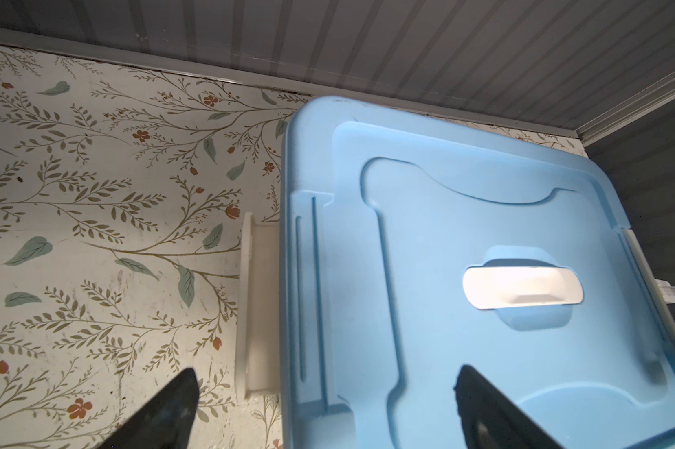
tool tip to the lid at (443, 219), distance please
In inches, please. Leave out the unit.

5.1

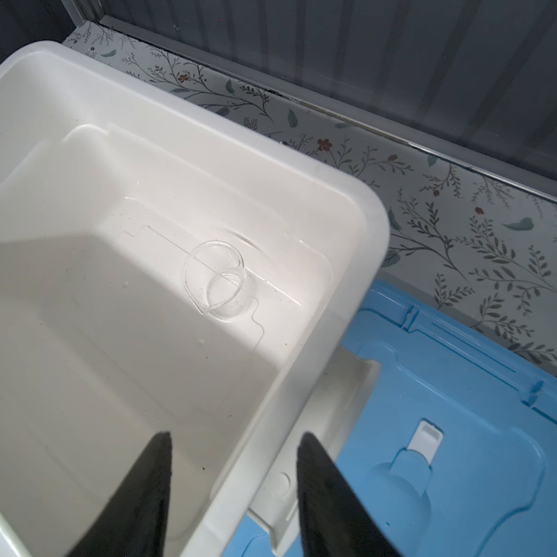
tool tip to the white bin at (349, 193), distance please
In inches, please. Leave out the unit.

5.1

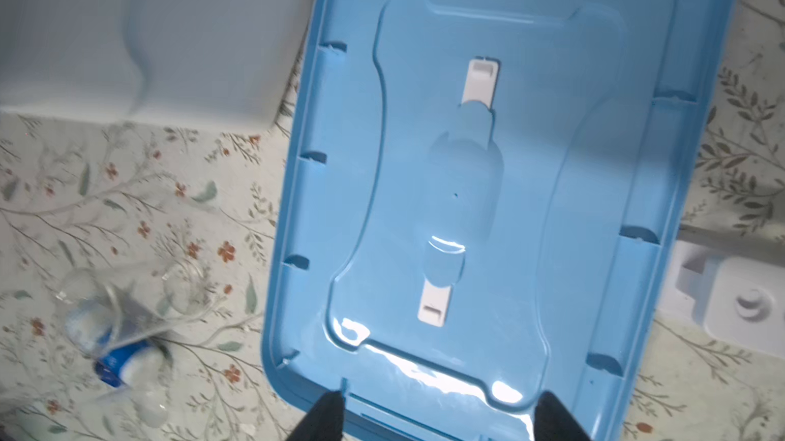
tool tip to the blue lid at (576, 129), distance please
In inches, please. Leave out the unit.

6.7

